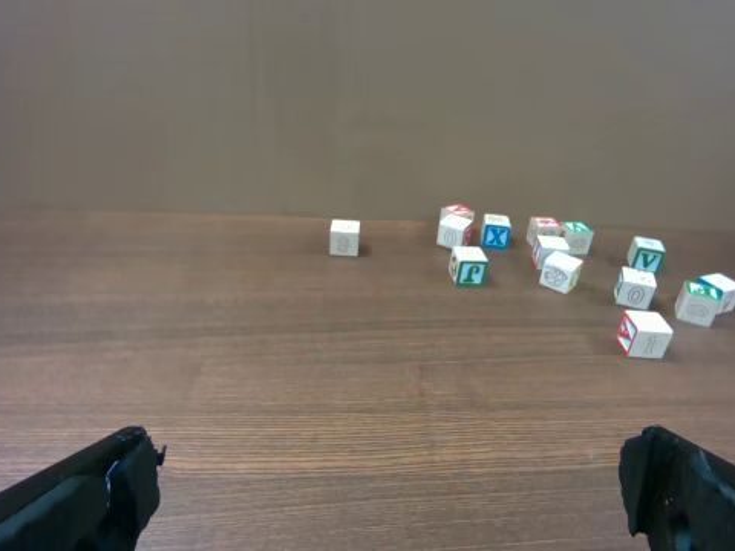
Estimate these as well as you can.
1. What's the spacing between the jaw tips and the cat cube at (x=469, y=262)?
About 41.1 cm
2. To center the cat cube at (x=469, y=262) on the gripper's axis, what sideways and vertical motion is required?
Right 7.1 cm; down 13.4 cm
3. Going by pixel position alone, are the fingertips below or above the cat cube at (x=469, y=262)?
Below
